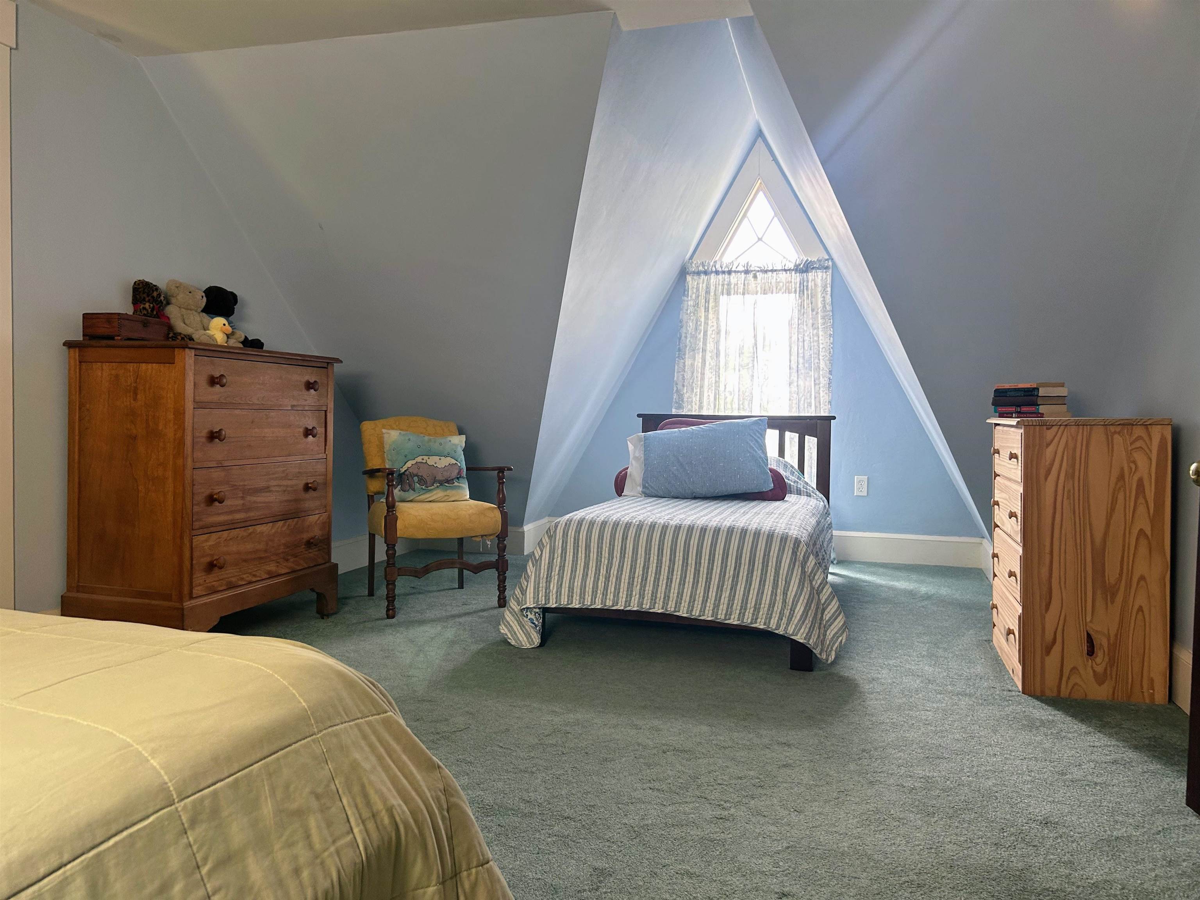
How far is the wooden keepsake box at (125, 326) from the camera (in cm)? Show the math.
Edges: (82, 325), (169, 327)
Real size ≈ 31.3 cm
Size in the image = sqrt((169 - 82)^2 + (327 - 325)^2) = 87 px
Focal length ≈ 900 px
Depth = focal length * real size / size in the image = 900 * 31.3 / 87 = 323.8 cm
